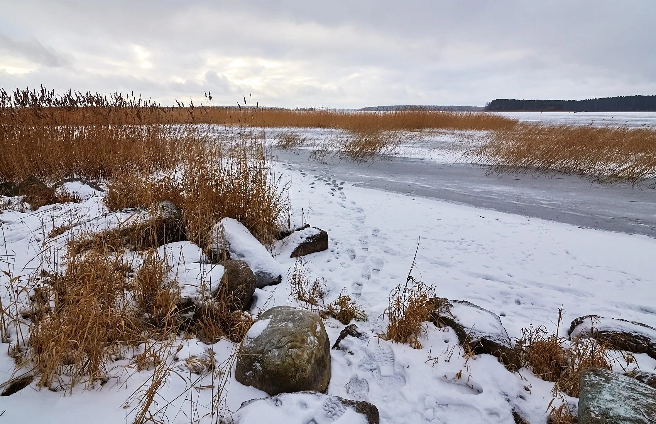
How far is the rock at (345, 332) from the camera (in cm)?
236.5
